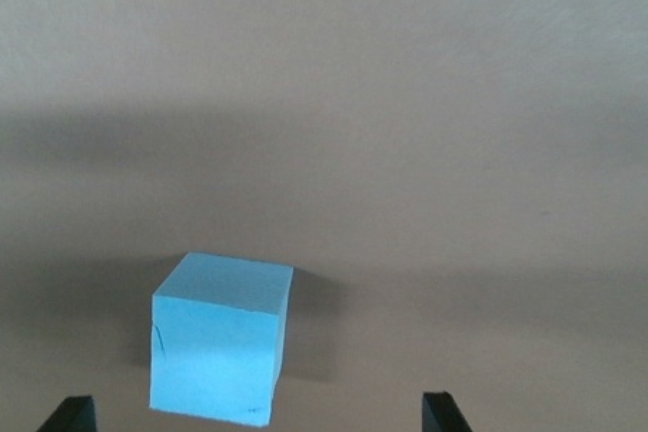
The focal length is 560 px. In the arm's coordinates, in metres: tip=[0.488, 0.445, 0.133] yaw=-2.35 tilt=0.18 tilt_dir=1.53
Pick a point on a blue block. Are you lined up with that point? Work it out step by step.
Blue block: pixel (218, 305)
Spot straight below the gripper: (309, 252)
Offset right in the picture ≈ -0.033 m
Offset up in the picture ≈ -0.003 m
Picture right, in the arm's axes = (cos(yaw), sin(yaw)) = (cos(-2.35), sin(-2.35)) = (-0.703, -0.711)
Picture up, in the arm's axes = (-sin(yaw), cos(yaw)) = (0.711, -0.703)
Move = offset right · picture right + offset up · picture up = -0.033 · (-0.703, -0.711) + (-0.003) · (0.711, -0.703) = (0.021, 0.026) m
Goal = tip + move = (0.488, 0.445) + (0.021, 0.026) = (0.509, 0.471) m
Distance to move = √(0.021² + 0.026²) = 0.033 m
Lined up (within 0.02 m)? 0.033 ≥ 0.02, so no
